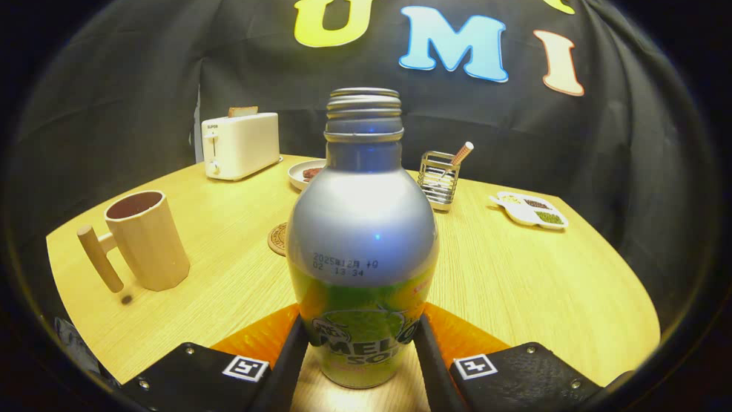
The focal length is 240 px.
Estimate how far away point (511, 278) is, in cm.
24.7
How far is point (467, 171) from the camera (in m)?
0.678
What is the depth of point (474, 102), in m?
0.585
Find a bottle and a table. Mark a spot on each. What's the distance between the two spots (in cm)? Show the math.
Bottle: at (362, 243), depth: about 7.8 cm
Table: at (532, 280), depth: about 23.5 cm
Gap across the image: about 23.2 cm
Depth gap = 23.5 - 7.8 = 15.7 cm
Distance = sqrt(gap across the image^2 + depth gap^2) = sqrt(23.2^2 + 15.7^2) = 28.0 cm
